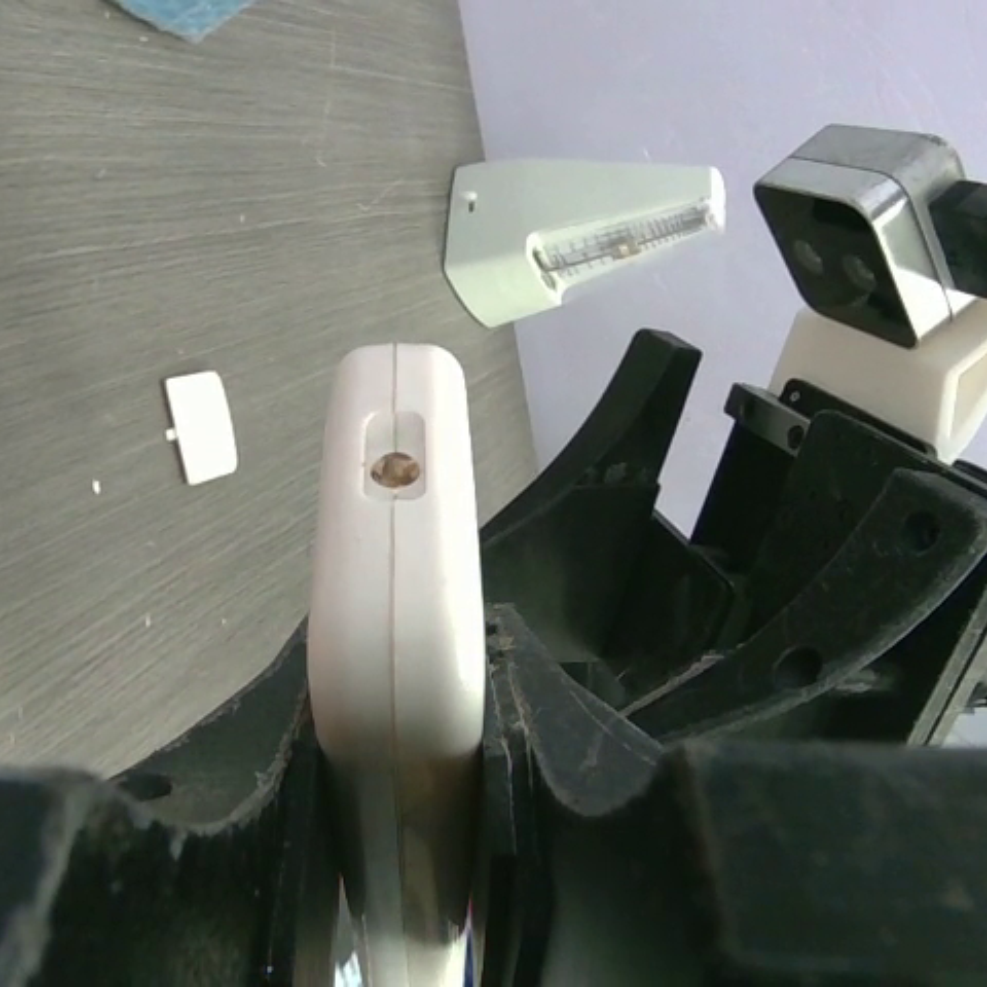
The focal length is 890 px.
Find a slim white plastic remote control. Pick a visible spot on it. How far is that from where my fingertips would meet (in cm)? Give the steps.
Where the fingertips would meet: pixel (416, 605), depth ≈ 14.9 cm
Slim white plastic remote control: pixel (395, 607), depth ≈ 8.5 cm
Forward = object depth - fingertip depth = 8.5 - 14.9 = -6.4 cm
Right of the fingertips ≈ -0.1 cm
Down from the fingertips ≈ -0.8 cm
Distance = √(forward² + right² + down²) = √((-6.4)² + (-0.1)² + (-0.8)²) = 6.5 cm
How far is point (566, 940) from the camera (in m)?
0.063
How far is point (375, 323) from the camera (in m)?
0.574
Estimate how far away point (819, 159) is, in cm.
19.6
